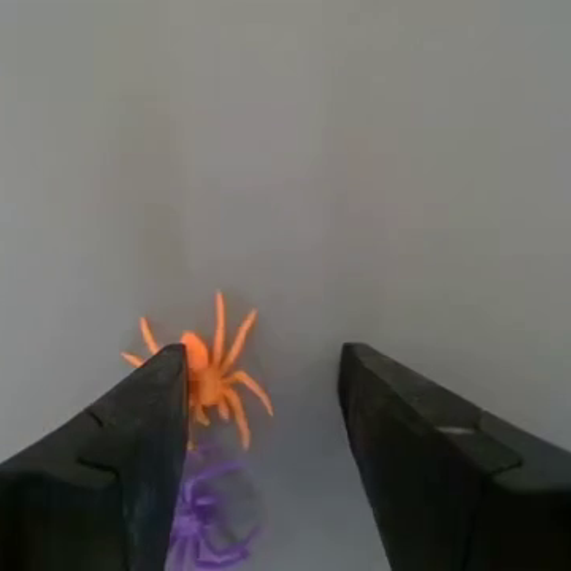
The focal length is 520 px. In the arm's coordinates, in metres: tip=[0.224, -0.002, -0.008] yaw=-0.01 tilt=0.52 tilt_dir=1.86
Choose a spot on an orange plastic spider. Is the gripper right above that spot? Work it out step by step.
Orange plastic spider: pixel (206, 368)
Spot straight below the gripper: (268, 370)
Gap right in the image ≈ -0.013 m
Gap up in the image ≈ 0.000 m
Image right, in the arm's axes = (cos(yaw), sin(yaw)) = (cos(-0.01), sin(-0.01)) = (1.000, -0.010)
Image up, in the arm's axes = (-sin(yaw), cos(yaw)) = (0.010, 1.000)
Move = gap right * image right + gap up * image up = -0.013 * (1.000, -0.010) + 0.000 * (0.010, 1.000) = (-0.013, 0.000) m
Target = tip + move = (0.224, -0.002) + (-0.013, 0.000) = (0.211, -0.002) m
Length of the move = sqrt((-0.013)^2 + 0.000^2) = 0.013 m
Lined up (within 0.02 m)? 0.013 < 0.02, so yes
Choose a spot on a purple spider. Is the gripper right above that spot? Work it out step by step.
Purple spider: pixel (213, 508)
Spot straight below the gripper: (268, 370)
Gap right in the image ≈ -0.012 m
Gap up in the image ≈ -0.029 m
Image right, in the arm's axes = (cos(yaw), sin(yaw)) = (cos(-0.01), sin(-0.01)) = (1.000, -0.010)
Image up, in the arm's axes = (-sin(yaw), cos(yaw)) = (0.010, 1.000)
Move = gap right * image right + gap up * image up = -0.012 * (1.000, -0.010) + (-0.029) * (0.010, 1.000) = (-0.012, -0.029) m
Target = tip + move = (0.224, -0.002) + (-0.012, -0.029) = (0.212, -0.031) m
Length of the move = sqrt((-0.012)^2 + (-0.029)^2) = 0.031 m
Lined up (within 0.02 m)? 0.031 >= 0.02, so no
